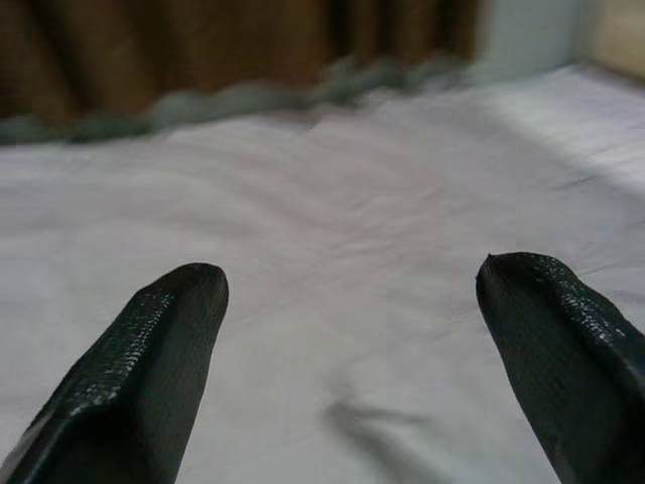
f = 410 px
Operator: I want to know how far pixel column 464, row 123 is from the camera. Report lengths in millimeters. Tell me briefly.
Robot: Pixel column 464, row 123 sits 864mm from the camera.
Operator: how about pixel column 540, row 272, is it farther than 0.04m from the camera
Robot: yes
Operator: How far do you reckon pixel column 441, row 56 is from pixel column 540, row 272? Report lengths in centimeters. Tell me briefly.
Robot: The straight-line distance between pixel column 441, row 56 and pixel column 540, row 272 is 104.0cm.
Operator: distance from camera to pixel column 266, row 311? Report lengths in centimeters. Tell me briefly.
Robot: The range from the camera to pixel column 266, row 311 is 49.4cm.
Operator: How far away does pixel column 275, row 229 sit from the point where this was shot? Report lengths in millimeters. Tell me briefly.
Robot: Looking through the camera, pixel column 275, row 229 is about 626mm away.
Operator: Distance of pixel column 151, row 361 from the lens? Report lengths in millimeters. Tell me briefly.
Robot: From the viewpoint of this photo, pixel column 151, row 361 is 63mm away.
